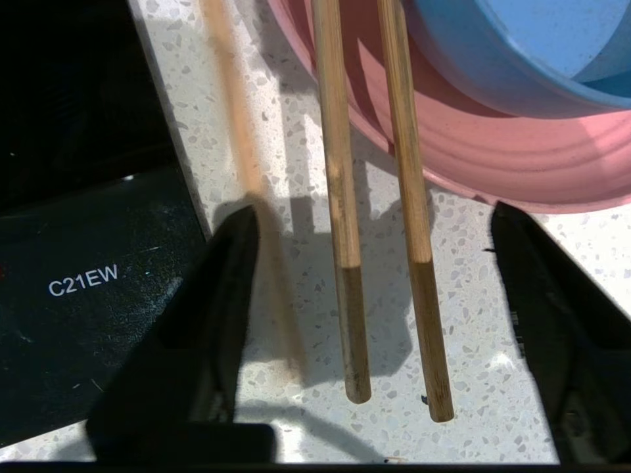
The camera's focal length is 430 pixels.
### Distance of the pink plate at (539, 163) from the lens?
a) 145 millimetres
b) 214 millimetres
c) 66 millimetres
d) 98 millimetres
a

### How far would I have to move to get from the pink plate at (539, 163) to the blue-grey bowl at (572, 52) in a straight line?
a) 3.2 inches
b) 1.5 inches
b

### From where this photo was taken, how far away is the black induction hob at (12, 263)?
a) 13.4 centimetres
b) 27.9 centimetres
a

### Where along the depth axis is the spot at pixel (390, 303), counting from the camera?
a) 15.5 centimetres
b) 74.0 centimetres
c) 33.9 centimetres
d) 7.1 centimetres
a

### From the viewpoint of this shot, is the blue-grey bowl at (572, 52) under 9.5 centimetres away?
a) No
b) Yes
a

